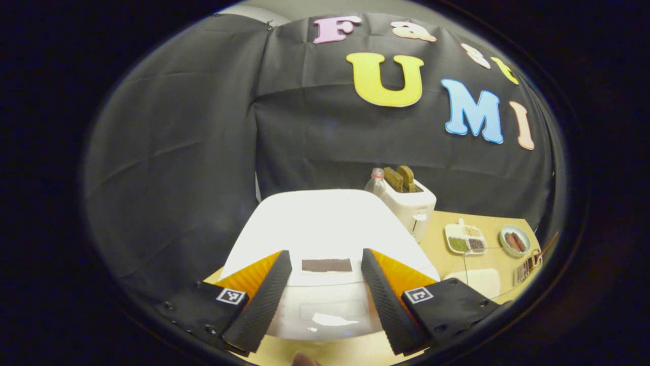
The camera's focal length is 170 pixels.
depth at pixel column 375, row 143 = 65.6 centimeters
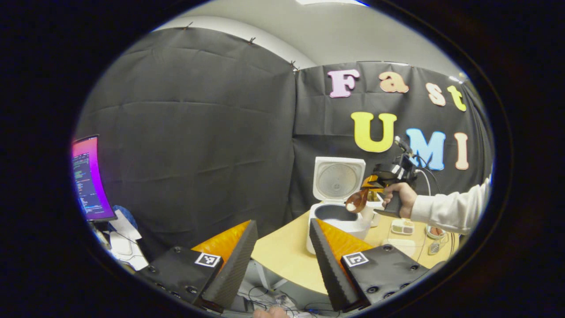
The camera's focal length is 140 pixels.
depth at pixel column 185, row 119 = 56.0 centimeters
